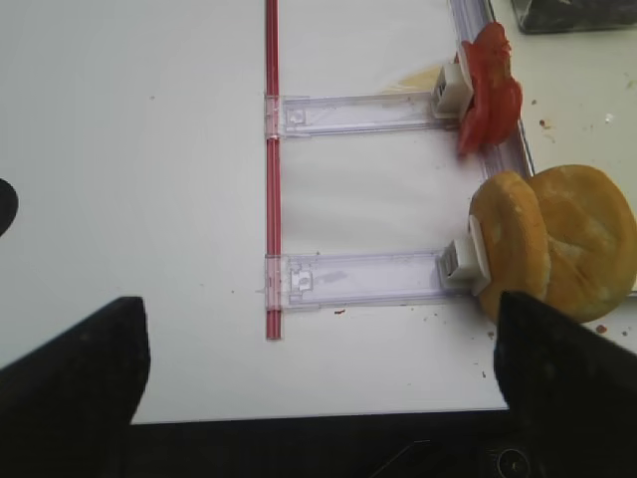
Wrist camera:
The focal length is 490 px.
the spot at pixel [205, 280] further from lens than the spot at pixel [526, 401]
Return JSON.

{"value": true}

The spot at pixel [451, 202] vs the spot at pixel [381, 399]: is the first one farther from the camera? Return JSON.

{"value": true}

Of the spot at pixel [74, 225] and the spot at pixel [560, 176], which sits deeper in the scene? Return JSON.

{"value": "spot at pixel [74, 225]"}

How far do you reckon the spot at pixel [159, 296] is from the spot at pixel [205, 280]? (in inches) Return JSON.

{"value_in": 1.3}

